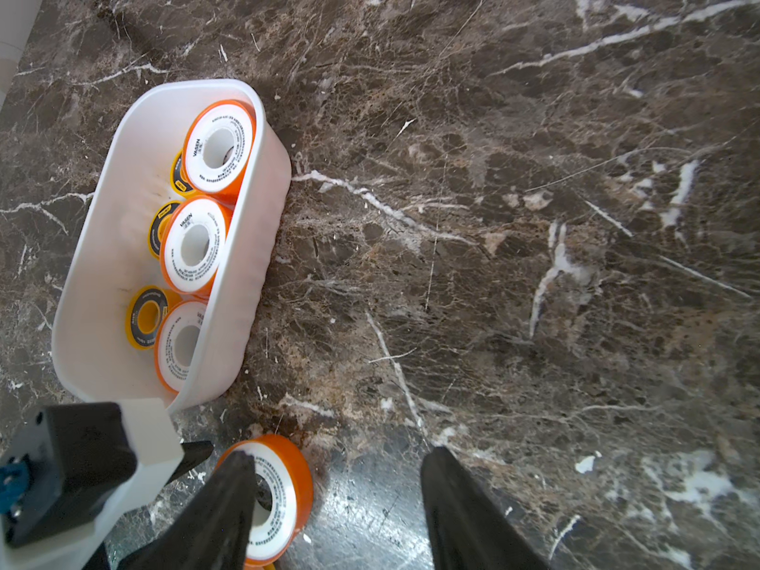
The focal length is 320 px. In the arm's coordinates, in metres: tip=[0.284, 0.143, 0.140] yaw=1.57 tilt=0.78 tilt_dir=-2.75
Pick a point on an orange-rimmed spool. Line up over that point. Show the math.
Orange-rimmed spool: pixel (278, 493)
Going straight down, the gripper lands at: (408, 411)
Gap right in the picture ≈ -0.085 m
Gap up in the picture ≈ -0.050 m
Picture right, in the arm's axes = (cos(yaw), sin(yaw)) = (cos(1.57), sin(1.57)) = (0.001, 1.000)
Picture up, in the arm's axes = (-sin(yaw), cos(yaw)) = (-1.000, 0.001)
Move = gap right × picture right + gap up × picture up = -0.085 × (0.001, 1.000) + (-0.050) × (-1.000, 0.001) = (0.050, -0.085) m
New position = tip + move = (0.284, 0.143) + (0.050, -0.085) = (0.334, 0.058) m
Length of the move = √(0.050² + (-0.085)²) = 0.099 m
Lined up already (within 0.02 m)? 0.099 ≥ 0.02, so no
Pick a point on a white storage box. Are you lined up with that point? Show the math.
White storage box: pixel (109, 208)
Going straight down, the gripper lands at: (408, 411)
Gap right in the picture ≈ -0.248 m
Gap up in the picture ≈ 0.155 m
Picture right, in the arm's axes = (cos(yaw), sin(yaw)) = (cos(1.57), sin(1.57)) = (0.001, 1.000)
Picture up, in the arm's axes = (-sin(yaw), cos(yaw)) = (-1.000, 0.001)
Move = gap right × picture right + gap up × picture up = -0.248 × (0.001, 1.000) + 0.155 × (-1.000, 0.001) = (-0.155, -0.248) m
New position = tip + move = (0.284, 0.143) + (-0.155, -0.248) = (0.129, -0.105) m
Length of the move = √((-0.155)² + (-0.248)²) = 0.292 m
Lined up (within 0.02 m)? 0.292 ≥ 0.02, so no
